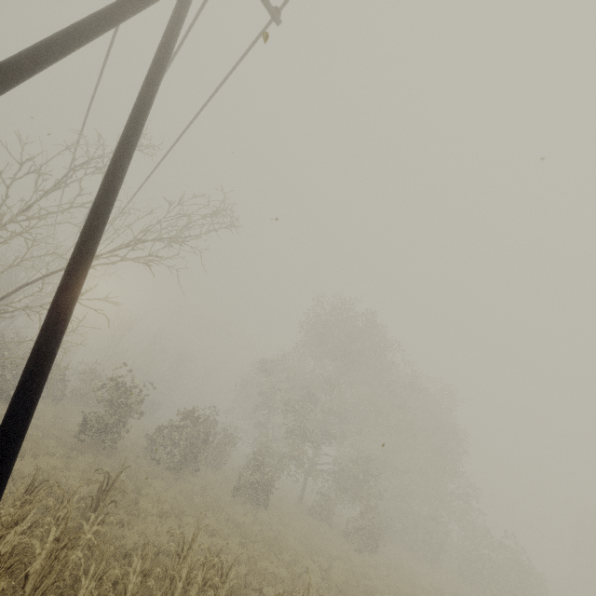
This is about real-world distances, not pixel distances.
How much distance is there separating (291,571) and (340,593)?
3208mm

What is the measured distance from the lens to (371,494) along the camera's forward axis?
2067 cm

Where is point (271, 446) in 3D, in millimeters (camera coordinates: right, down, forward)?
(-1972, 11036, 22141)

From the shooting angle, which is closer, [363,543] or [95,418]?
[95,418]

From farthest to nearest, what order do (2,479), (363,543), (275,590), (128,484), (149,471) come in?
(363,543)
(149,471)
(128,484)
(275,590)
(2,479)

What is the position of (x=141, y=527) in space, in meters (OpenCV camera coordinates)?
(-4.64, 6.78, 8.80)

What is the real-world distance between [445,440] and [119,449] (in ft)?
80.1

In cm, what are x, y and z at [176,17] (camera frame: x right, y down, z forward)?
(-207, -479, 508)

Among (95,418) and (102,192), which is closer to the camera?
(102,192)

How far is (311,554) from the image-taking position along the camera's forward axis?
43.6ft

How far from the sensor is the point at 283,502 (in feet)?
66.9

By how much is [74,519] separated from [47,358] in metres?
8.28

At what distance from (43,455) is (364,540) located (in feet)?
59.7

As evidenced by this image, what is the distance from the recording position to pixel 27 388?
349cm

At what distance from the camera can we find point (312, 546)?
1538 centimetres

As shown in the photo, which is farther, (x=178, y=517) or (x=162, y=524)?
(x=178, y=517)

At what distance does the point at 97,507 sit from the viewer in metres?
8.25

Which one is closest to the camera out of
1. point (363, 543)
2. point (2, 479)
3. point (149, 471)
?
point (2, 479)

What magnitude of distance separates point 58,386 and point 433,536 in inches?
1209

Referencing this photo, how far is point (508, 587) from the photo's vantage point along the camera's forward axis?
22031mm

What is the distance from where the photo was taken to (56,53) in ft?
13.0

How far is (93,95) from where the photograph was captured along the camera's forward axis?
9828 mm

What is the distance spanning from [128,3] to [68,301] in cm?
465
